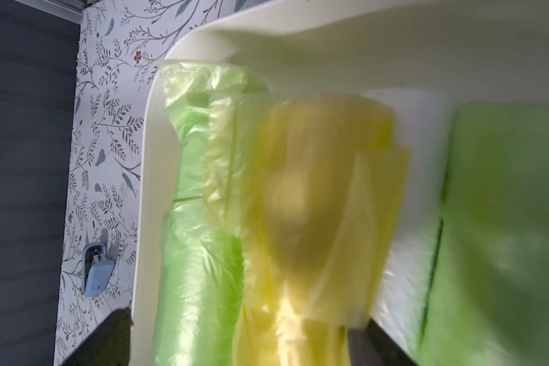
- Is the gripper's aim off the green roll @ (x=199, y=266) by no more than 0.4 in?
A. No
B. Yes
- A.
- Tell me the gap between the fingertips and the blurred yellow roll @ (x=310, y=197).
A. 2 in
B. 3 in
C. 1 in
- A.
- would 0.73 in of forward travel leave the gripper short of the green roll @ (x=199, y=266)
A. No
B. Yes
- B.
